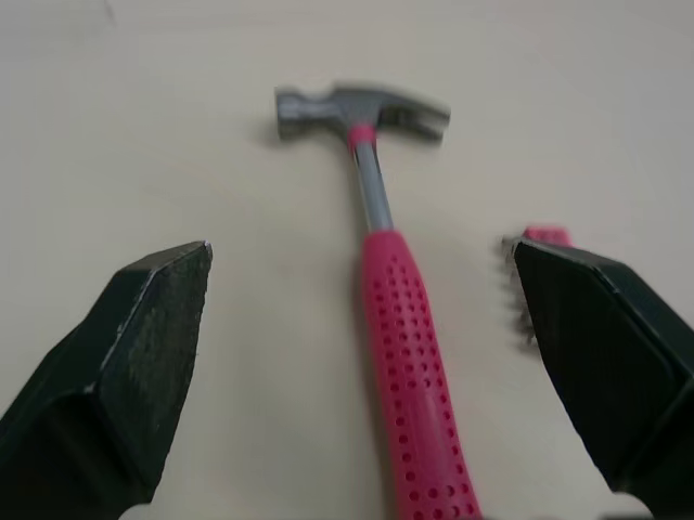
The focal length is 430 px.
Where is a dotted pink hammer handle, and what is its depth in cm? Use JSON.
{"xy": [429, 471], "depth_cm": 11.7}
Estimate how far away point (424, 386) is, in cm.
12.9
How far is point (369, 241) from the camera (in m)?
0.16
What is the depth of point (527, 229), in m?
0.17
